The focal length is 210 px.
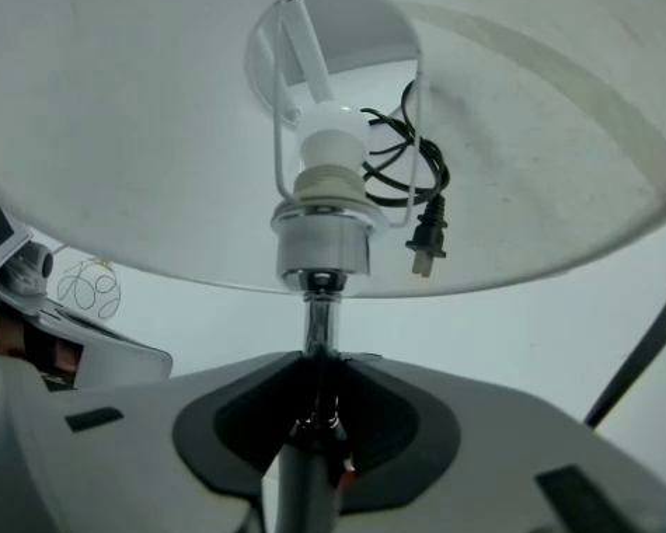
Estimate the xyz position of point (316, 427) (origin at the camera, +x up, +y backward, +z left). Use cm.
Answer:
(-7.9, -9.1, 0.7)

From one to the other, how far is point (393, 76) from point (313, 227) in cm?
113.3

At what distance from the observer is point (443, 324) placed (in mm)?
368

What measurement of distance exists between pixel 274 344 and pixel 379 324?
22.7 centimetres

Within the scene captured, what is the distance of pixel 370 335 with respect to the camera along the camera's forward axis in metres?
0.399

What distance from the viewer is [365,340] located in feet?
1.306

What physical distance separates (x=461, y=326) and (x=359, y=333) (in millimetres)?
192

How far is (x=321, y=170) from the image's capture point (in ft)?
0.339

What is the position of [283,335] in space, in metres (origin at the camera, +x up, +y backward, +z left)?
(-0.152, -0.444, 0.105)

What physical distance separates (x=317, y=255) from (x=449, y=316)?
1.204 ft

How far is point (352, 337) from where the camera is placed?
1.336ft

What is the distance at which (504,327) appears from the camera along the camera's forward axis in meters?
0.331

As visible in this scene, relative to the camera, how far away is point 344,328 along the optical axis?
0.418m

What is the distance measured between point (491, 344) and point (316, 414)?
1.257ft

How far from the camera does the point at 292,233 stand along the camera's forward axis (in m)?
0.099

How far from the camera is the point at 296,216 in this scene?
98 millimetres

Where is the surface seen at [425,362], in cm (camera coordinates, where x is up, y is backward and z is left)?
(-17.4, -35.5, -16.7)
